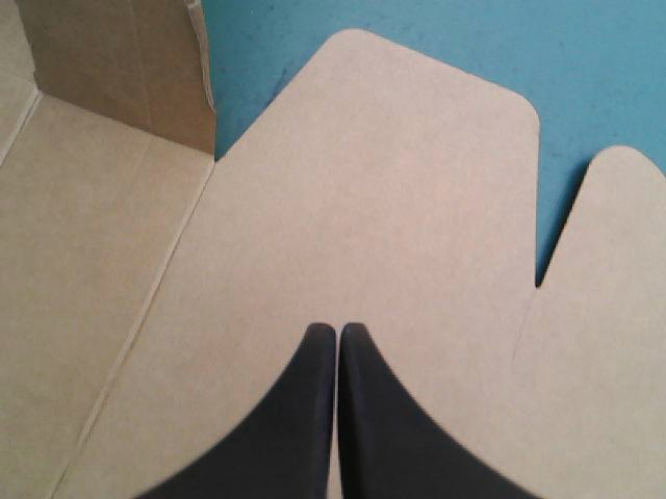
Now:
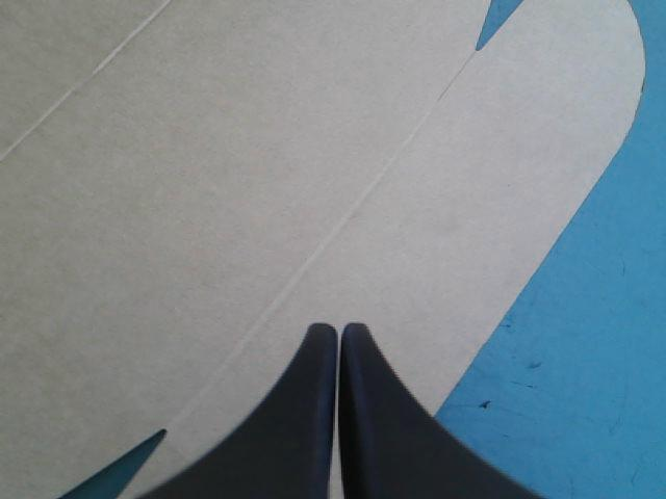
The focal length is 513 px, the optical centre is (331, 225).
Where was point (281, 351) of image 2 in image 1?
out of view
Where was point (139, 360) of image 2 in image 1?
out of view
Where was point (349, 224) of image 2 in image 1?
out of view
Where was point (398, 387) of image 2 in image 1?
on the gripper
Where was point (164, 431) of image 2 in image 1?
out of view
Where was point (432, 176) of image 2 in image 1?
hidden
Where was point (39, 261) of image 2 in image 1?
out of view
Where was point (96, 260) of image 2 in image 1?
out of view
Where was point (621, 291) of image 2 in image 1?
out of view
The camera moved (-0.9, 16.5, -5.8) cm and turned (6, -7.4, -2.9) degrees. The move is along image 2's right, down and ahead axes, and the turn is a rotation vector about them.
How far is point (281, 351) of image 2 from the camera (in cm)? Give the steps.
Match in image 1: out of view, so can't triangulate
Depth ≈ 26.5 cm
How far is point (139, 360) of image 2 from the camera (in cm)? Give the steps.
Match in image 1: out of view, so can't triangulate
Depth ≈ 26.3 cm
